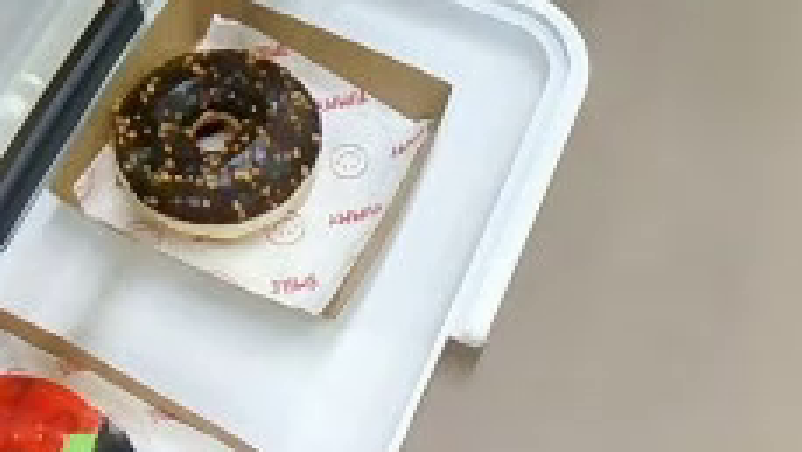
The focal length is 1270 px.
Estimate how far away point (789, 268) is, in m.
0.57
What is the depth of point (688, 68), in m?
0.63
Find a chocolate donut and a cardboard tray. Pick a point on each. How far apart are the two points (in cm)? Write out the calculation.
Chocolate donut: at (218, 138), depth ≈ 56.5 cm
Cardboard tray: at (204, 5), depth ≈ 60.5 cm
Difference in the image plane ≈ 6.2 cm
Depth difference = 60.5 − 56.5 = 4.0 cm
Straight-line distance = √(difference in the image plane² + depth difference²) = √(6.2² + 4.0²) = 7.4 cm
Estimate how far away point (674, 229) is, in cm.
58.2
